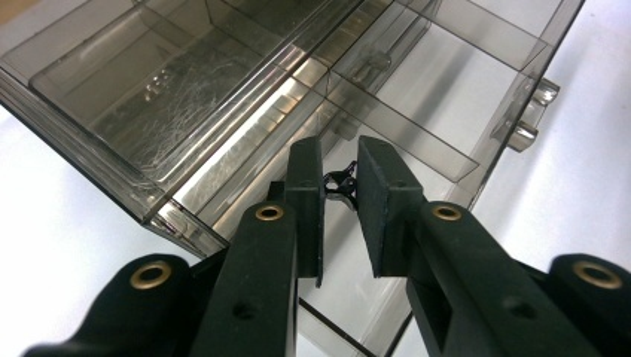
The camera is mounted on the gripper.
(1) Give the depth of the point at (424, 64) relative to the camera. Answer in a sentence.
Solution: The estimated depth of the point at (424, 64) from the camera is 9.5 in.
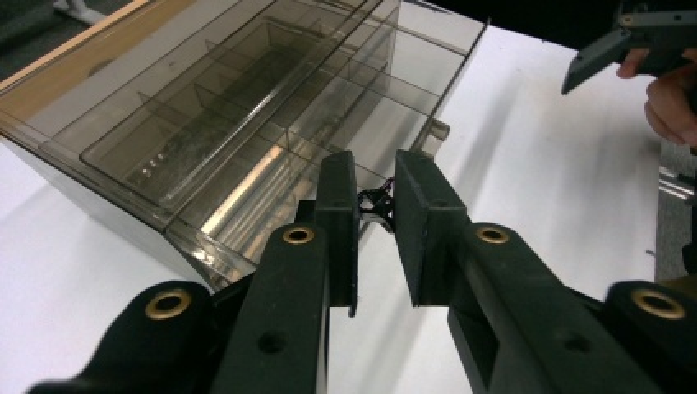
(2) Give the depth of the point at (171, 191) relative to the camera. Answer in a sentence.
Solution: The estimated depth of the point at (171, 191) from the camera is 6.0 in.
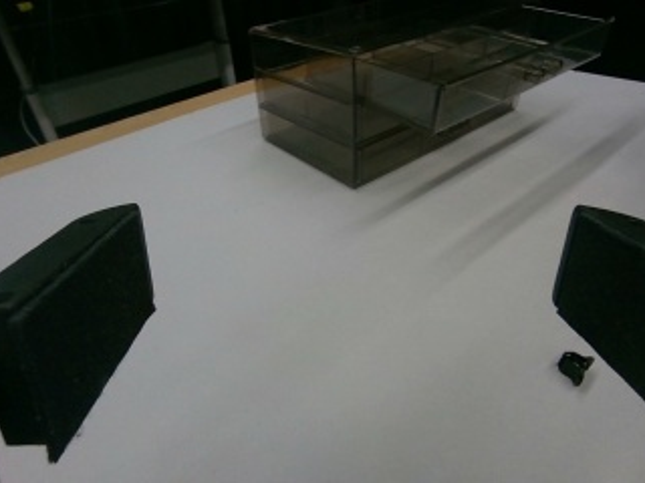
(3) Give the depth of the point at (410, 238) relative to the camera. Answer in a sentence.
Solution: The estimated depth of the point at (410, 238) from the camera is 11.8 in.
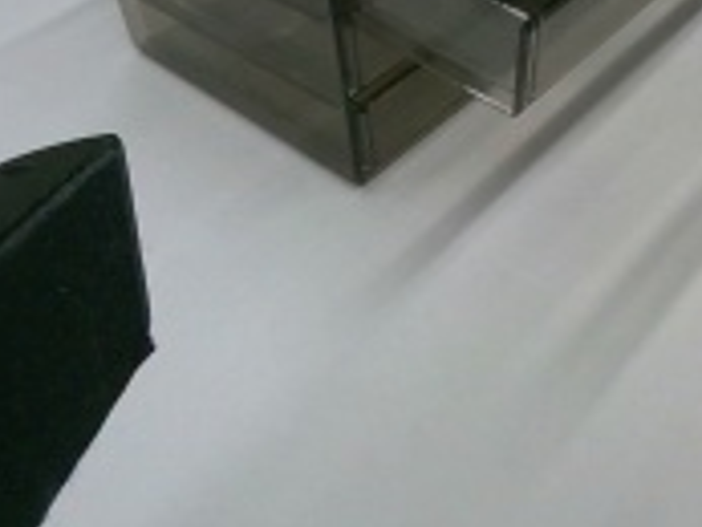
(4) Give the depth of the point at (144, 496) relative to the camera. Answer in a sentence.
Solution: The estimated depth of the point at (144, 496) from the camera is 9.9 in.
